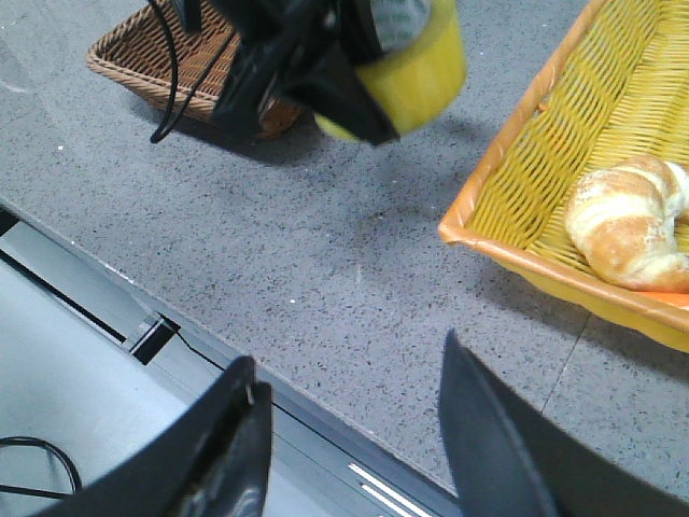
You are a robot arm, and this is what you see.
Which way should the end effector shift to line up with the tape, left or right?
Right
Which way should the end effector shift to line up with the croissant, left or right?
Right
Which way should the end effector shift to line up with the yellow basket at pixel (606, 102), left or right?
Right
